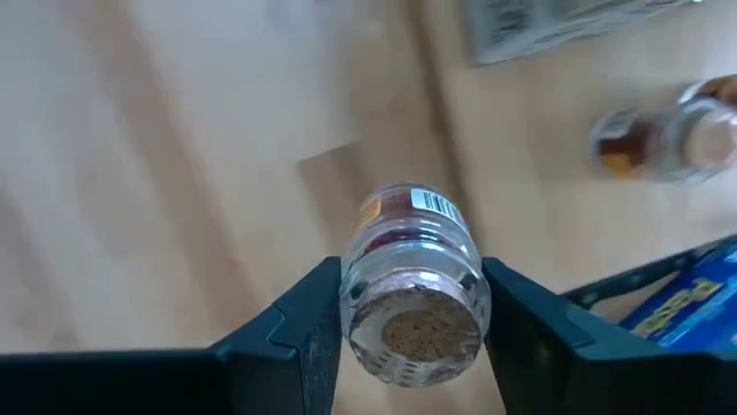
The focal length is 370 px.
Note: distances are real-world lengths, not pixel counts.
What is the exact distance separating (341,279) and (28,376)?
6.0cm

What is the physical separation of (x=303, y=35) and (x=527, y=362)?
22.3 cm

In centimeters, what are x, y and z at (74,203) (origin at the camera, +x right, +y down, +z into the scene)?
(-18.3, -0.4, 22.5)

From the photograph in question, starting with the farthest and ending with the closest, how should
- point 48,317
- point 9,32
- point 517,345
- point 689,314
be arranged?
point 689,314 > point 48,317 > point 9,32 > point 517,345

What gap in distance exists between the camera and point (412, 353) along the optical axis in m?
0.08

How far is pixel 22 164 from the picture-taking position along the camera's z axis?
0.715ft

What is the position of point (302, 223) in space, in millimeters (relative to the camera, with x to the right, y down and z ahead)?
(-48, 9, 247)

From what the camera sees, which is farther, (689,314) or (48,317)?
(689,314)

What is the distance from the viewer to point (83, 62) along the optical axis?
8.47 inches

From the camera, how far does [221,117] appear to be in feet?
0.76

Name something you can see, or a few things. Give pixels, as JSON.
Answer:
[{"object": "clear glass spice jar", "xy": [411, 287]}]

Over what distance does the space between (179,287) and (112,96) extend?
123 millimetres

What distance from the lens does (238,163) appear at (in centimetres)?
23.6

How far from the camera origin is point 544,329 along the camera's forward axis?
0.220 ft

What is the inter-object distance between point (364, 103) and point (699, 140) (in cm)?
17.5

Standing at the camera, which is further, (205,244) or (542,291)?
(205,244)

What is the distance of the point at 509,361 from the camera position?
8.1 centimetres

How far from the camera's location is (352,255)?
3.61 inches
